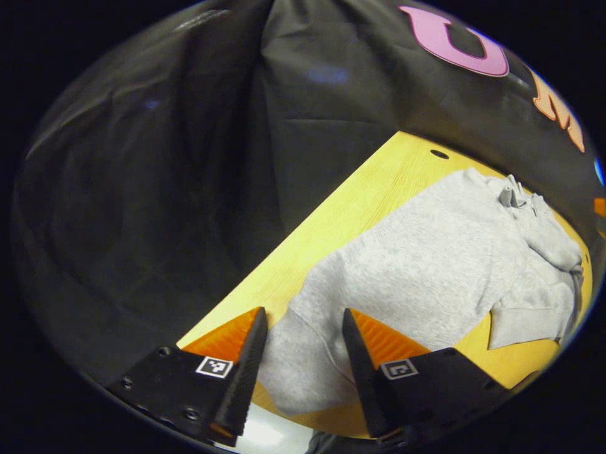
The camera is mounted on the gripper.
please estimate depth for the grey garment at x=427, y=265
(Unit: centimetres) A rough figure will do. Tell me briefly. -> Around 16 centimeters.
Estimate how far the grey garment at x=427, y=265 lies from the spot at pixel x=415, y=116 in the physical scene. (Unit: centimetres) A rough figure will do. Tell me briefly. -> Straight line: 54 centimeters.
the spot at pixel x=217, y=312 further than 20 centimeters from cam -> No
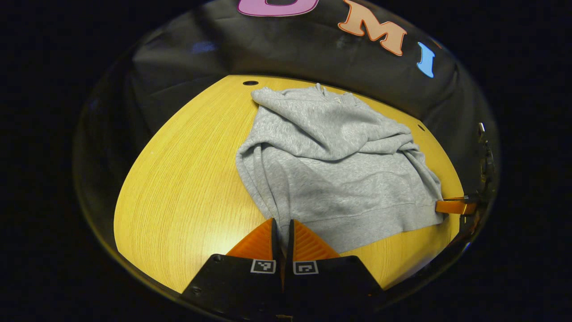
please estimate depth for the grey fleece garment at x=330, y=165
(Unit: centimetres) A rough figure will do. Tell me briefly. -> Around 20 centimeters.
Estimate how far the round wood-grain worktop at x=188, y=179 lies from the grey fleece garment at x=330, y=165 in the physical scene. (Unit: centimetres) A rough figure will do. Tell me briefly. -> Straight line: 20 centimeters.
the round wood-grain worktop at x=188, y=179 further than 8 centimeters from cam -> Yes
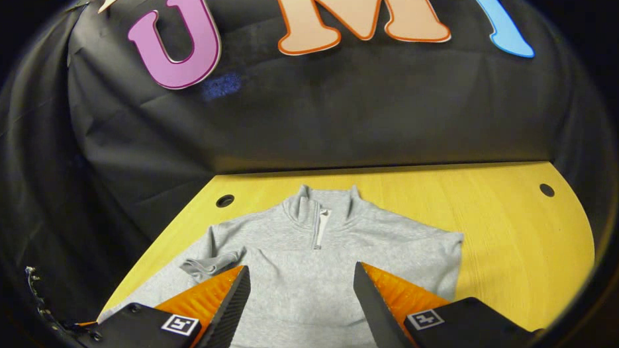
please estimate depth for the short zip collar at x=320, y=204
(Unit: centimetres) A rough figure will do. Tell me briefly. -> Around 44 centimeters.
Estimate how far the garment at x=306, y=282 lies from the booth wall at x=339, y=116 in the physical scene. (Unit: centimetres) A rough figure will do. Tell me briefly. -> Straight line: 37 centimeters.
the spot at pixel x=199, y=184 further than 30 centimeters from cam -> Yes
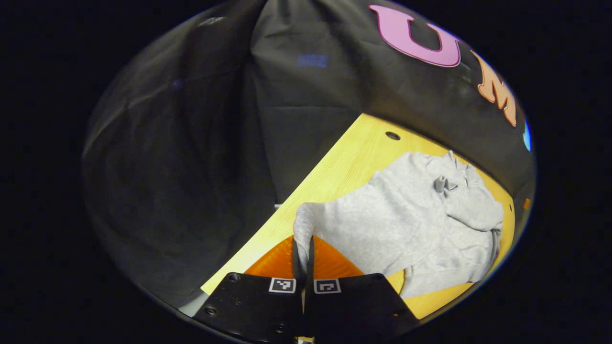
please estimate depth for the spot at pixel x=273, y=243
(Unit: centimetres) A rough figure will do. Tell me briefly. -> Around 18 centimeters.
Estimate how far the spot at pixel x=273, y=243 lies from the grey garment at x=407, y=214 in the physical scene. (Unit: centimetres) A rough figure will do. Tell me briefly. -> Straight line: 21 centimeters.
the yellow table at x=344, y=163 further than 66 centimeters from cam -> No
